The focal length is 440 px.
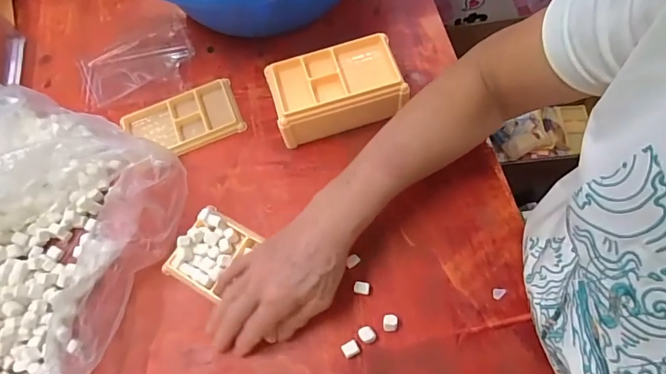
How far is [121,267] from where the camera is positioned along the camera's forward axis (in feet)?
1.403

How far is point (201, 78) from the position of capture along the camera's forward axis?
21.18 inches

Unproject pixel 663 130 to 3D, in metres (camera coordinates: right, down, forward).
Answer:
(0.168, -0.029, 0.222)

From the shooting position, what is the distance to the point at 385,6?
56.9 centimetres

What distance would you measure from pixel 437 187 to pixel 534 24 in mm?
177

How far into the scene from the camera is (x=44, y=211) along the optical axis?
1.529ft

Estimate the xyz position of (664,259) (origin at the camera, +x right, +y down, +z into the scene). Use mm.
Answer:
(171, 37, 226)

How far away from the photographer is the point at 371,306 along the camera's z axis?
0.412 metres

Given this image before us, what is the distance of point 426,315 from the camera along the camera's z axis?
405mm

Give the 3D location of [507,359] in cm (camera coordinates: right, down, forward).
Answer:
(15.2, 15.0, 38.3)

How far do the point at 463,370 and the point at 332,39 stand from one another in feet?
1.316

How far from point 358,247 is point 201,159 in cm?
20.7

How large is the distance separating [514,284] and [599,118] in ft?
0.611

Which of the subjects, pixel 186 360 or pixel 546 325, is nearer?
pixel 546 325

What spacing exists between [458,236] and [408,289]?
7.3cm

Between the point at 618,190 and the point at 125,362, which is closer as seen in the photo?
the point at 618,190

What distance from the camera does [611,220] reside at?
0.247 metres

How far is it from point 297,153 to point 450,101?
7.24 inches

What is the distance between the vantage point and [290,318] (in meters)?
0.377

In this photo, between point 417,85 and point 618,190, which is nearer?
point 618,190

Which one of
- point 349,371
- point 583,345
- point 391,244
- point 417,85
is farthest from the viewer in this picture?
point 417,85

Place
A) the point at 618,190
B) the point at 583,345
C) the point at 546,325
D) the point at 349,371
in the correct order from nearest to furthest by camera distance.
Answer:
1. the point at 618,190
2. the point at 583,345
3. the point at 546,325
4. the point at 349,371

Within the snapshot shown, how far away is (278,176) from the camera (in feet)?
1.579
